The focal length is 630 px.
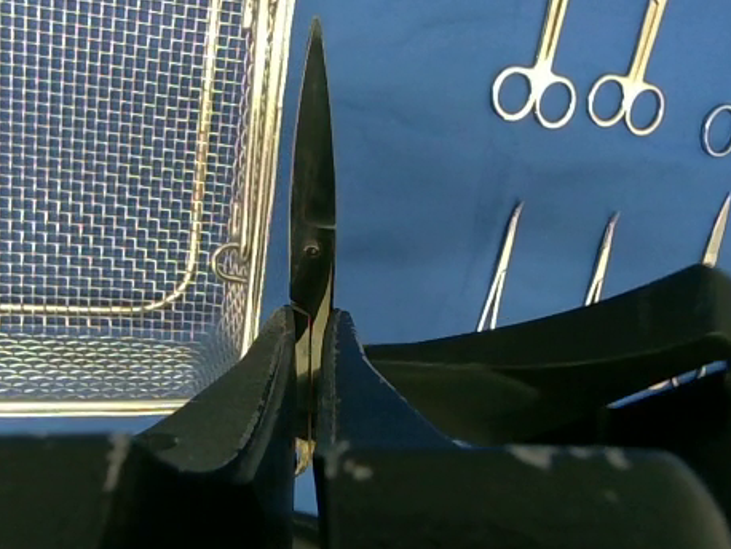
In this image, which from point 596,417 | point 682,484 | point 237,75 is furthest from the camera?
point 237,75

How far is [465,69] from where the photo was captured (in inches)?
12.69

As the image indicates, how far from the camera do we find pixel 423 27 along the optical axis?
1.015 feet

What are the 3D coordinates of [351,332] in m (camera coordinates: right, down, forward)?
(-0.003, 0.011, 0.125)

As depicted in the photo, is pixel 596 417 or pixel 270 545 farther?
pixel 596 417

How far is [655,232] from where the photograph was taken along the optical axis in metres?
0.39

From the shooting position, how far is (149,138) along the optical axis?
28.5 centimetres

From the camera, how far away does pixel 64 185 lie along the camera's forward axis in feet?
0.92

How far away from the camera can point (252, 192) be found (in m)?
0.24

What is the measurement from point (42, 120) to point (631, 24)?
306mm

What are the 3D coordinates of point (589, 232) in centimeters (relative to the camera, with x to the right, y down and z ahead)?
(13.3, -2.5, 37.8)

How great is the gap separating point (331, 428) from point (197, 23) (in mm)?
247

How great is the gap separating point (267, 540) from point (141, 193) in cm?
25.5

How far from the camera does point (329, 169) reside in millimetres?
124

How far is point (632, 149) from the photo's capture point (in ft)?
1.21

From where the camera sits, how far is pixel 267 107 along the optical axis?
232 mm

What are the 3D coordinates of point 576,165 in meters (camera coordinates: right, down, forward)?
(0.121, -0.063, 0.361)

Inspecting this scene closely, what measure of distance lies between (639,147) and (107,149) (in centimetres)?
29.3

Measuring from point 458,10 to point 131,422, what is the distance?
10.61 inches

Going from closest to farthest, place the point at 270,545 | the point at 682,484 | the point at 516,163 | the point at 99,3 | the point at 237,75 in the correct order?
the point at 682,484 → the point at 270,545 → the point at 99,3 → the point at 237,75 → the point at 516,163

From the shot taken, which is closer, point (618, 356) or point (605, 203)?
point (618, 356)

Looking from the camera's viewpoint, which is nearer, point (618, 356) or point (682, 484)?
point (682, 484)

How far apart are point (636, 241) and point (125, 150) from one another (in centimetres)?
29.9
